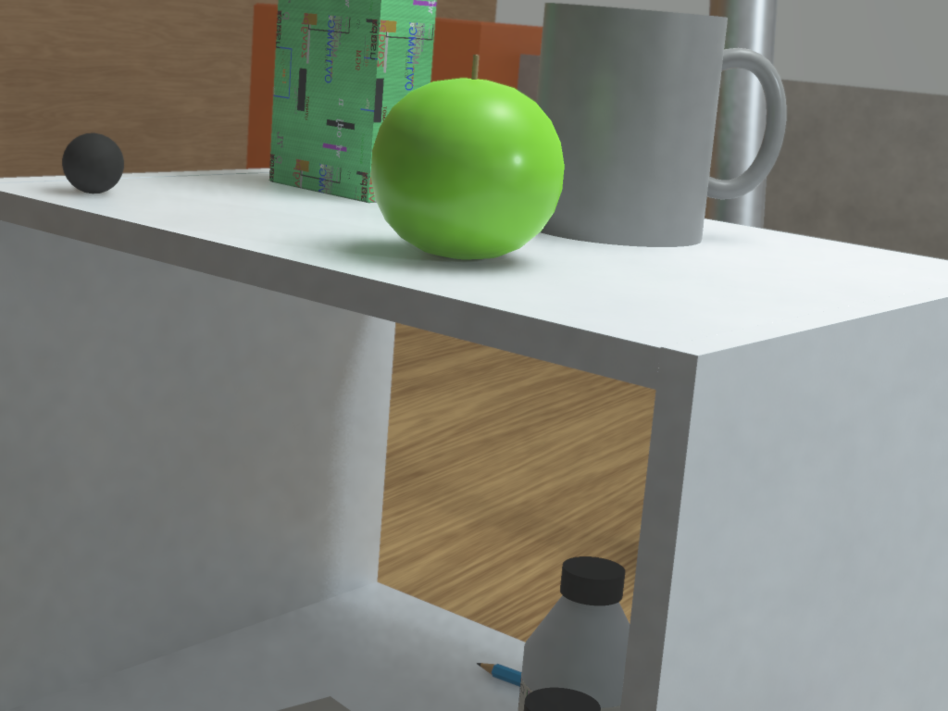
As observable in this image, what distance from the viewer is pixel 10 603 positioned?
807 mm

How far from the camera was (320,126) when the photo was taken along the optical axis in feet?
2.655

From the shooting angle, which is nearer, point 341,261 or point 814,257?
point 341,261

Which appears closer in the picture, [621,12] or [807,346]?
[807,346]

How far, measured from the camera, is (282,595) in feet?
3.195

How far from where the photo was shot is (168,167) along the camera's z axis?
394.8 centimetres

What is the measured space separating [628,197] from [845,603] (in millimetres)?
215

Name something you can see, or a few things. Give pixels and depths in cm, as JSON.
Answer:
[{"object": "mug", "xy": [643, 121], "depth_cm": 70.0}]

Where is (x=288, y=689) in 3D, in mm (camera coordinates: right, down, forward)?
(-109, 196, 873)

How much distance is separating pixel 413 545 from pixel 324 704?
0.318 meters

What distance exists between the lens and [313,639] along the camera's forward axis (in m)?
0.944

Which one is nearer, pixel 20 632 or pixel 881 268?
pixel 881 268

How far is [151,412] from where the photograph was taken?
2.808 ft

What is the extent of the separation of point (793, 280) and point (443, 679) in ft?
1.229

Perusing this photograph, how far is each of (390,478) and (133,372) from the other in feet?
1.669

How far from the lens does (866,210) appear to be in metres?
2.142

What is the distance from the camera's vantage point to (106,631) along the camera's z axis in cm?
86.4

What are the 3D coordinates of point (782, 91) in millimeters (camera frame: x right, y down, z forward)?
(154, -132, 742)
